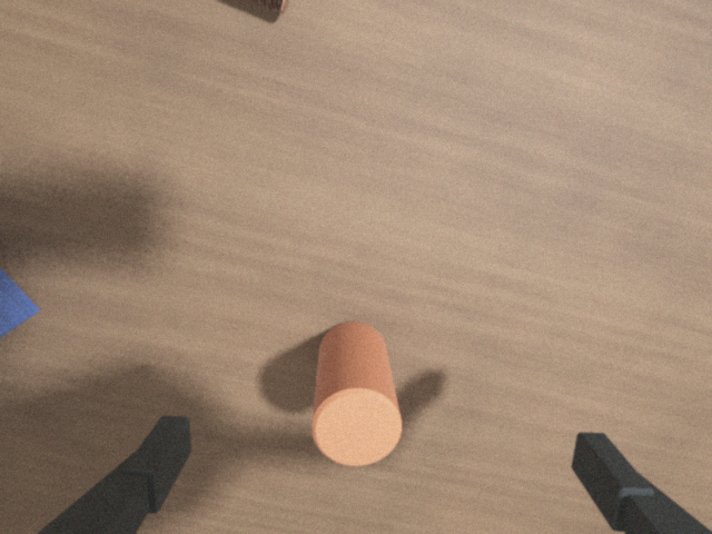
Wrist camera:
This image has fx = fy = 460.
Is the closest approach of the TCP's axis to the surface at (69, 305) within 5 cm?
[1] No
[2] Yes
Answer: 1
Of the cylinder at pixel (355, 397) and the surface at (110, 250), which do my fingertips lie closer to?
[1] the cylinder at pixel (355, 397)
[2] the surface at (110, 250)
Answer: 1
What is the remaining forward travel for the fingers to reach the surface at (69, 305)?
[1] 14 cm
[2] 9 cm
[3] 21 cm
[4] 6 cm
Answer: 4
